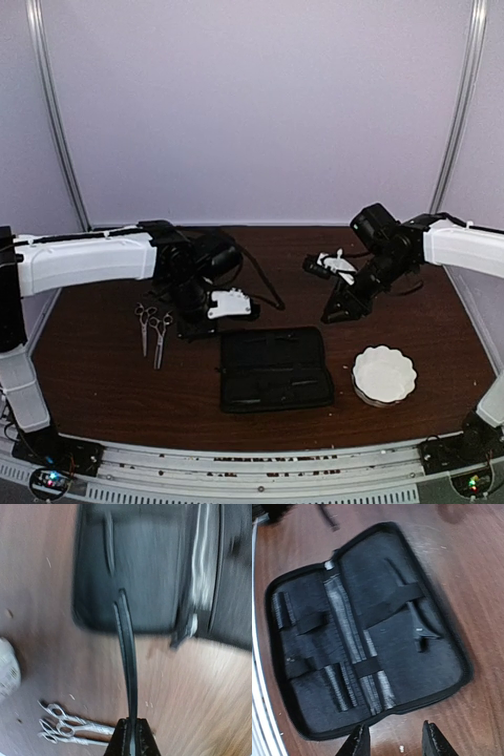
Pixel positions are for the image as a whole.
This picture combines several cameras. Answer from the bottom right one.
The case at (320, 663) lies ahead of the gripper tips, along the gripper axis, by 120 mm.
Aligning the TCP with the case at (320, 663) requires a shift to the left.
